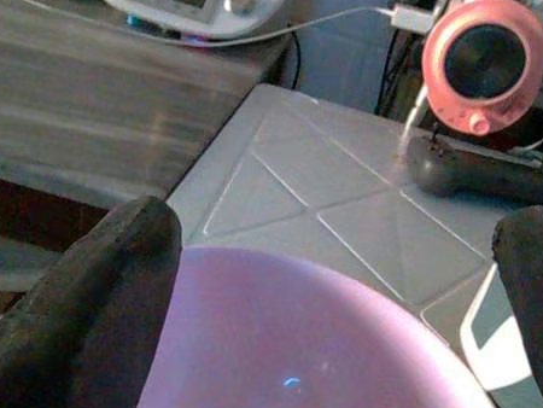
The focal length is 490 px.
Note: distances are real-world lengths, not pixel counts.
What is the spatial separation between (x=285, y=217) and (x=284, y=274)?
15.3 centimetres

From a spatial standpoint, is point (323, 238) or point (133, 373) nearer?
point (133, 373)

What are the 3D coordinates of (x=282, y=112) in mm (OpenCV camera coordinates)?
(13, -100, 535)

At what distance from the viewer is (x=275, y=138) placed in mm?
467

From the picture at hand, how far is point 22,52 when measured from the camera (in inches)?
19.08

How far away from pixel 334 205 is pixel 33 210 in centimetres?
21.7

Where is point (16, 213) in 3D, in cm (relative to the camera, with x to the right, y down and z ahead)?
(-18.2, 0.6, 36.0)

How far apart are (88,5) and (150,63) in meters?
0.220

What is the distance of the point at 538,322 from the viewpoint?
0.082 meters

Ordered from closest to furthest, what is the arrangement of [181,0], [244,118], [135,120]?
1. [135,120]
2. [244,118]
3. [181,0]

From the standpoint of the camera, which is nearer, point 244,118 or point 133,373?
point 133,373

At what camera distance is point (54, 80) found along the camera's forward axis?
447 mm

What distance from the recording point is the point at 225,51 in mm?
664

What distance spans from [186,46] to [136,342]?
0.611m

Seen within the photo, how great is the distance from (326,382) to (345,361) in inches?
0.42

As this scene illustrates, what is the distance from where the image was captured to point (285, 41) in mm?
776

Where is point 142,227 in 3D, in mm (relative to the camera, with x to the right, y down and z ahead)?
(-22, 4, 84)

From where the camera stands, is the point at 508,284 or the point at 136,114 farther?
the point at 136,114

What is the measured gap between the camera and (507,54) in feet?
1.665

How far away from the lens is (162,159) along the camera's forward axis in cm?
36.6

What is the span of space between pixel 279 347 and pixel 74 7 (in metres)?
0.629

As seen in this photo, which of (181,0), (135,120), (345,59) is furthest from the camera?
(345,59)

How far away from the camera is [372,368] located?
0.581 ft
